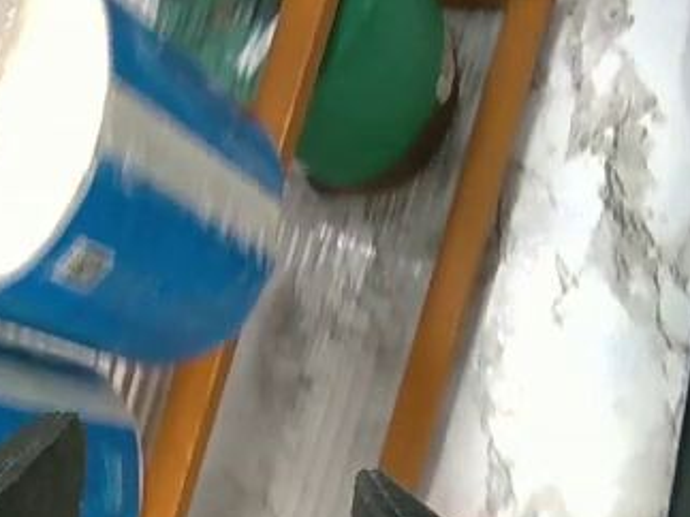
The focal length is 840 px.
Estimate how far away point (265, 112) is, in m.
0.319
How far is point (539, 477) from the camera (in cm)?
39.9
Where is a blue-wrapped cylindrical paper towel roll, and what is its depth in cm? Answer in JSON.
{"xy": [80, 193], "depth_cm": 22.0}
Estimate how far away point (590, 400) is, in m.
0.394
